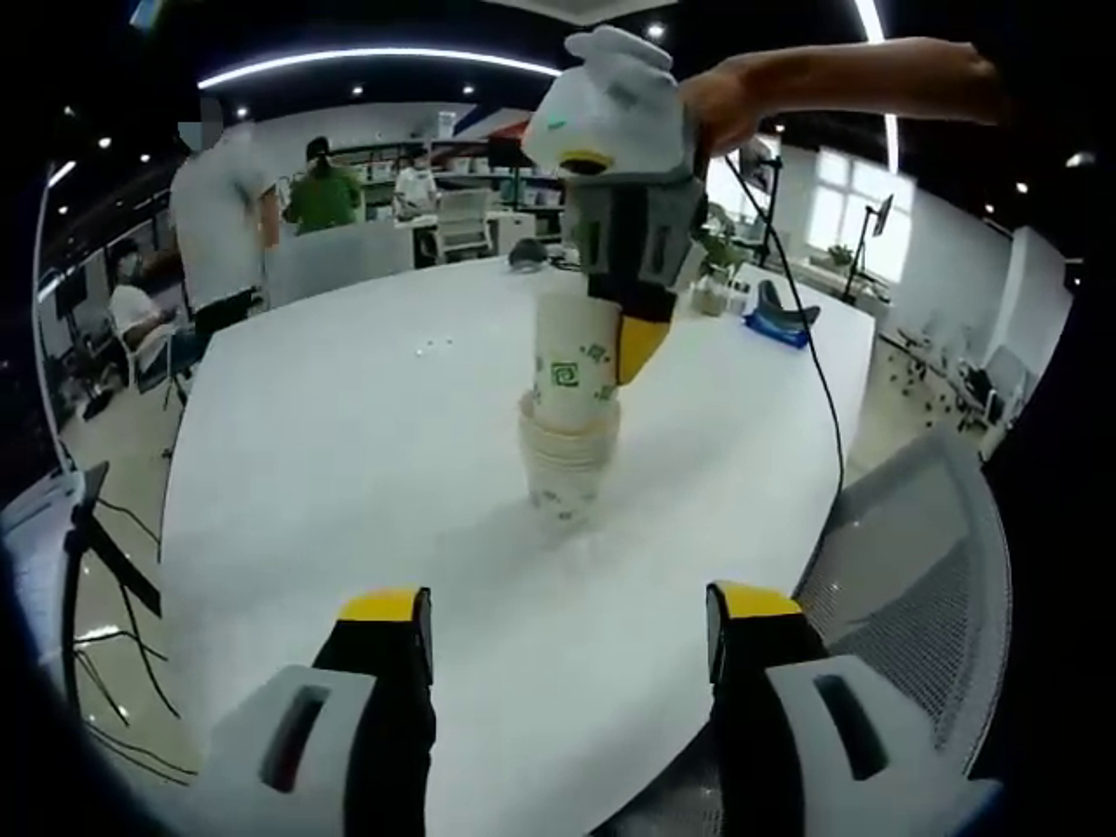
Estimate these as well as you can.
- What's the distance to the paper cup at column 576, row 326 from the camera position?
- 21.9 centimeters.
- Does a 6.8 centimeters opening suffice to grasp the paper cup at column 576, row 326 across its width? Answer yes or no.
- Yes.
